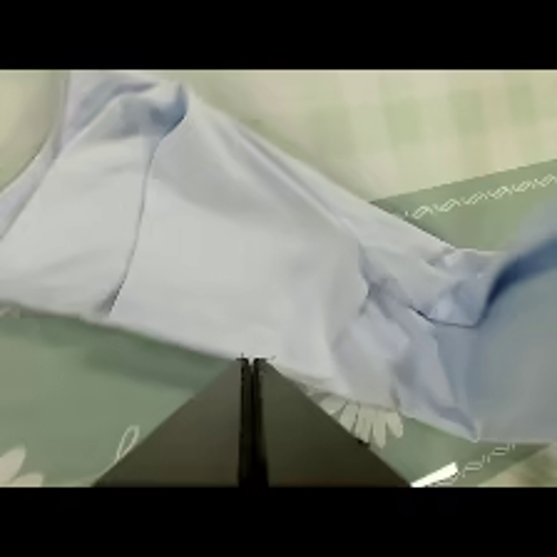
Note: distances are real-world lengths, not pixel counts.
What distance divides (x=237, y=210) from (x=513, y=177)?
1.019 feet

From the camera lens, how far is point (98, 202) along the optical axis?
382mm

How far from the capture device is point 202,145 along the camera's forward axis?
42.0 cm

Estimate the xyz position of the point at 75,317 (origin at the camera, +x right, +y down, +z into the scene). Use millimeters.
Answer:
(-114, 18, 372)

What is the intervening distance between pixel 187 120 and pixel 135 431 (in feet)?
0.700

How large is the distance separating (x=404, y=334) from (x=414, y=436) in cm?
8.6

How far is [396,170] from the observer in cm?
50.9

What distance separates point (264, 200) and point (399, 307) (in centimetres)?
15.1

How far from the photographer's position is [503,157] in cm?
57.9

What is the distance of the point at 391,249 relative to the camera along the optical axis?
0.501m

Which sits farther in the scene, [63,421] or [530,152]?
[530,152]

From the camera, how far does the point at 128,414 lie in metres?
0.384

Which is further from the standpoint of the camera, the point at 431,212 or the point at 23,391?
the point at 431,212

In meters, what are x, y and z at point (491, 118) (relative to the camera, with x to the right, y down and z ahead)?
(0.222, -0.163, 0.572)

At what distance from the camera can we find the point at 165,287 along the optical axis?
1.318 ft

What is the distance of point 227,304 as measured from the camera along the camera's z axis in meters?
0.424

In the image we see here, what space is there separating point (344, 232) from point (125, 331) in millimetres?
194

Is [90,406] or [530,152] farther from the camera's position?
[530,152]

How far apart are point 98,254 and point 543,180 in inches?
18.20

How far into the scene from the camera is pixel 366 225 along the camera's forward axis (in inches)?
19.29

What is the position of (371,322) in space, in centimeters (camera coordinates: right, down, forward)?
(9.1, 2.8, 48.6)
